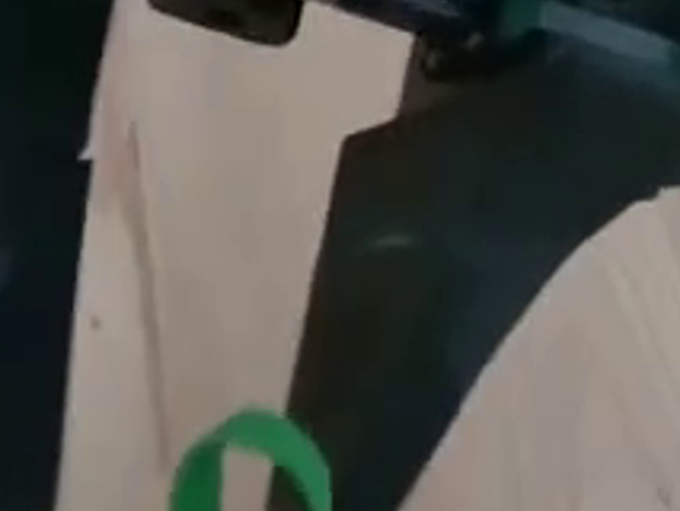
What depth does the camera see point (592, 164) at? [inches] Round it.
About 5 inches from the camera.
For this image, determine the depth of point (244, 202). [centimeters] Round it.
28 centimeters or so.
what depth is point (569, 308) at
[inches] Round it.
Looks like 11 inches.
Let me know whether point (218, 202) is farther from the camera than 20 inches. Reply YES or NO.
NO.
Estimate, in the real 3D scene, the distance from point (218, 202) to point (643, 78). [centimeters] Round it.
Approximately 17 centimeters.
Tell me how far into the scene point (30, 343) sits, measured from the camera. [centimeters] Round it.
11 centimeters from the camera.
